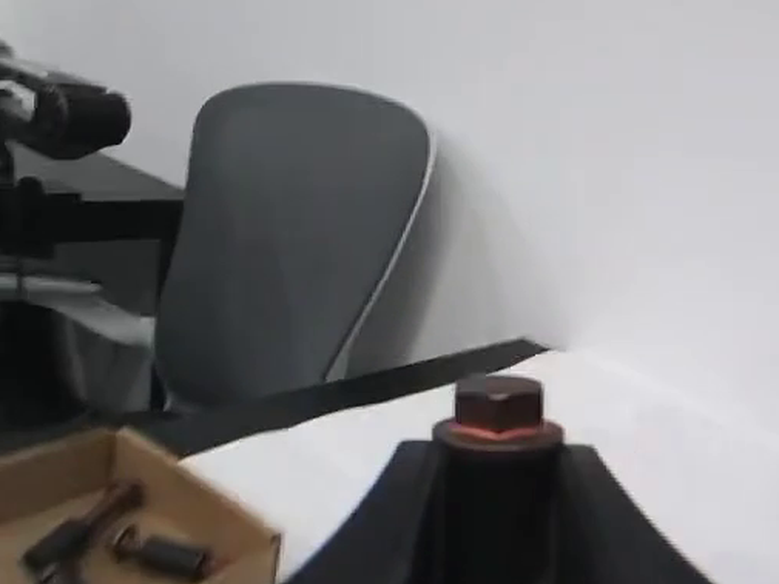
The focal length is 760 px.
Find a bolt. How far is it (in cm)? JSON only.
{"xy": [497, 407], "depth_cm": 11.1}
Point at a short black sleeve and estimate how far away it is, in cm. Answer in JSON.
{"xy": [489, 578], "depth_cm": 10.7}
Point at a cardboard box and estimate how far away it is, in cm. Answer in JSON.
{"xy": [247, 552], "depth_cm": 42.1}
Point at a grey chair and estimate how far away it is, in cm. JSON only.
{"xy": [293, 238], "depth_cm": 100.2}
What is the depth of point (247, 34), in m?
1.188
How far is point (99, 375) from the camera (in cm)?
172.5
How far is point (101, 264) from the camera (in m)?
1.270
